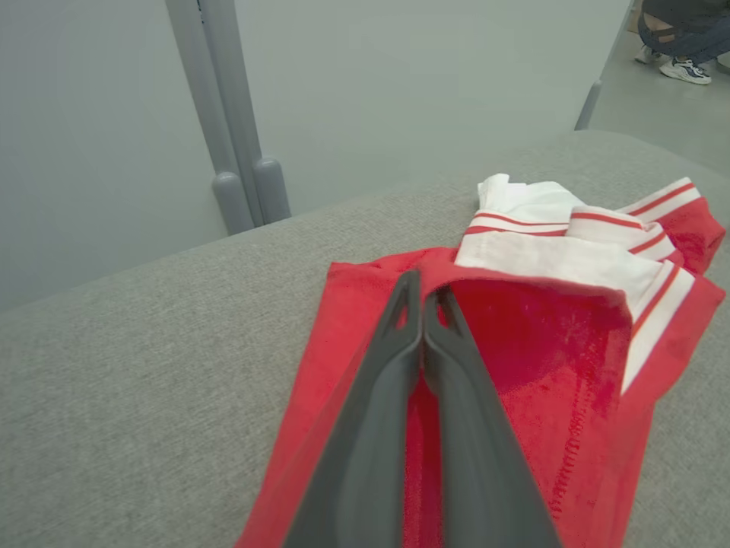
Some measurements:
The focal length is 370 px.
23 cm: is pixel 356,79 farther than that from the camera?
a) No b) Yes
b)

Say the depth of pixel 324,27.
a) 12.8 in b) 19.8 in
b)

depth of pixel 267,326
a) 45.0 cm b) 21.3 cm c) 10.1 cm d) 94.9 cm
b)

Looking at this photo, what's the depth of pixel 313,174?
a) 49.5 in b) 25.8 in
b)

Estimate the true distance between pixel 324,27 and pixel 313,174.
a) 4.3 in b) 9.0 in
b)

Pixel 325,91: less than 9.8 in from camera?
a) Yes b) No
b)

